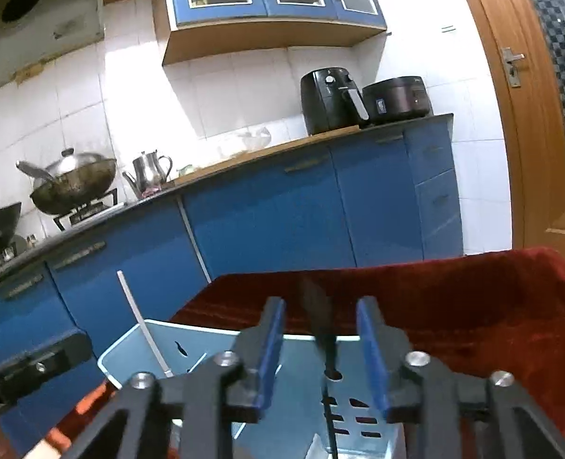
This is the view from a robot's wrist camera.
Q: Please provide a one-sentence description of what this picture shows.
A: A gripper is positioned at a light blue plastic container on a surface with a dark red covering, in a kitchen with blue cabinets, a wok on a stove and black appliances on the counter.
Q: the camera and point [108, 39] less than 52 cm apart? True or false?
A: False.
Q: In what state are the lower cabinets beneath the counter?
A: They are shut.
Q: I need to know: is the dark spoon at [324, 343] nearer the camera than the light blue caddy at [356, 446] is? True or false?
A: True.
